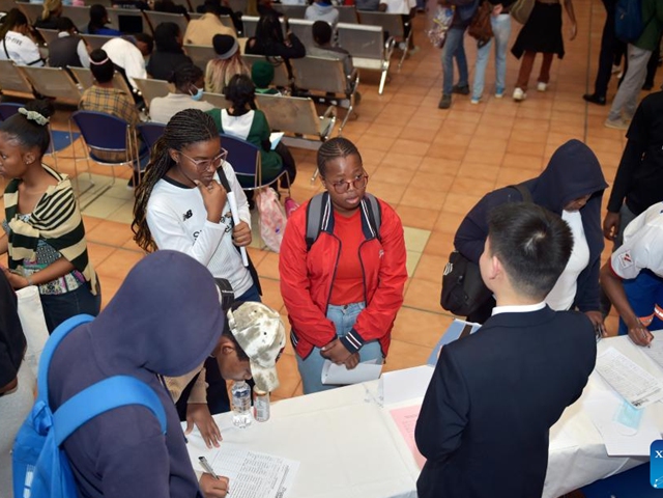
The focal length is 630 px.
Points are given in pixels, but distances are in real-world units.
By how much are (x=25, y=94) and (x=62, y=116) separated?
1.02 meters

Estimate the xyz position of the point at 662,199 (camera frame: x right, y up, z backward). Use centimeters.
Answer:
(179, 27, -350)

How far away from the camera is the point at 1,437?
7.25 ft

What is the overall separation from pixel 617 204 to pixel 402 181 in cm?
239

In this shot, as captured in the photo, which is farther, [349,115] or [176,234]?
[349,115]

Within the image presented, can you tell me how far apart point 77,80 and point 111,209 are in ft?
6.17

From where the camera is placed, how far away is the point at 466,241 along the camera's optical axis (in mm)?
2830

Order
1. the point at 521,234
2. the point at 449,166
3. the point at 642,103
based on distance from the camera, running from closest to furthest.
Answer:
the point at 521,234 < the point at 642,103 < the point at 449,166

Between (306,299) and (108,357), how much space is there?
133cm

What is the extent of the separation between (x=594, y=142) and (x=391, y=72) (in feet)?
9.89

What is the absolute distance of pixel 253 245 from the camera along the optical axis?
193 inches

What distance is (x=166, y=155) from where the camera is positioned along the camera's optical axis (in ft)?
8.83

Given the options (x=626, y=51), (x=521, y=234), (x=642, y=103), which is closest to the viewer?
(x=521, y=234)

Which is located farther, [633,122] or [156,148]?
[633,122]

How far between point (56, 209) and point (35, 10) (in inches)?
312

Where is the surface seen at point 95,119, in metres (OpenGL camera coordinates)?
(-1.84, 1.01, -4.82)

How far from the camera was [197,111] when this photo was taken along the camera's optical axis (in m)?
2.76

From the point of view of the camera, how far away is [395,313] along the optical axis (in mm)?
2781

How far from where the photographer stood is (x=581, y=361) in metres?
1.77

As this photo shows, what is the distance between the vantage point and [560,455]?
7.56 ft

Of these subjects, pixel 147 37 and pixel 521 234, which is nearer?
pixel 521 234

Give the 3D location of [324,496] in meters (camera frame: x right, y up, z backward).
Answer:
(-0.02, -0.82, -2.07)

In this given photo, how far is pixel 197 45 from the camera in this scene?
6694mm
